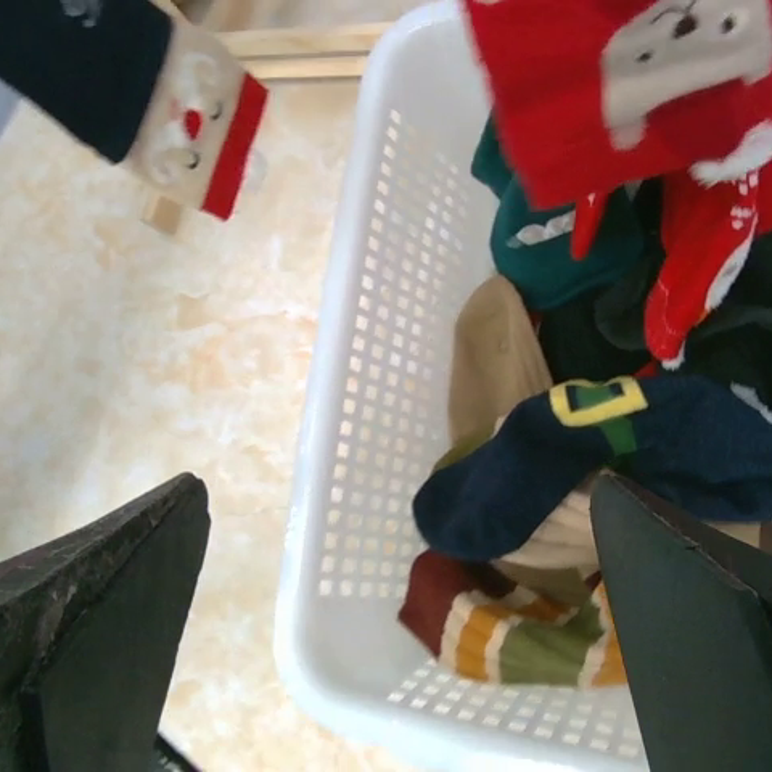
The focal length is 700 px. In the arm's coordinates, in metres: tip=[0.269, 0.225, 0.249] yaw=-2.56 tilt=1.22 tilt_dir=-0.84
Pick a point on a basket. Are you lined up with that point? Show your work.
Basket: pixel (336, 484)
Going straight down, the gripper lands at: (554, 556)
Offset right in the image ~ -0.094 m
Offset up in the image ~ 0.033 m
Image right, in the arm's axes = (cos(yaw), sin(yaw)) = (cos(-2.56), sin(-2.56)) = (-0.836, -0.549)
Image up, in the arm's axes = (-sin(yaw), cos(yaw)) = (0.549, -0.836)
Move = offset right * image right + offset up * image up = -0.094 * (-0.836, -0.549) + 0.033 * (0.549, -0.836) = (0.097, 0.024) m
Target = tip + move = (0.269, 0.225) + (0.097, 0.024) = (0.366, 0.249) m
Distance to move = sqrt(0.097**2 + 0.024**2) = 0.100 m
Lined up (within 0.02 m)? 0.100 >= 0.02, so no
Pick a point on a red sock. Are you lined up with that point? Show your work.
Red sock: pixel (640, 82)
Going straight down, the gripper lands at: (554, 556)
Offset right in the image ~ 0.058 m
Offset up in the image ~ 0.083 m
Image right, in the arm's axes = (cos(yaw), sin(yaw)) = (cos(-2.56), sin(-2.56)) = (-0.836, -0.549)
Image up, in the arm's axes = (-sin(yaw), cos(yaw)) = (0.549, -0.836)
Move = offset right * image right + offset up * image up = 0.058 * (-0.836, -0.549) + 0.083 * (0.549, -0.836) = (-0.003, -0.101) m
Target = tip + move = (0.269, 0.225) + (-0.003, -0.101) = (0.266, 0.124) m
Distance to move = sqrt((-0.003)**2 + (-0.101)**2) = 0.101 m
Lined up (within 0.02 m)? 0.101 >= 0.02, so no
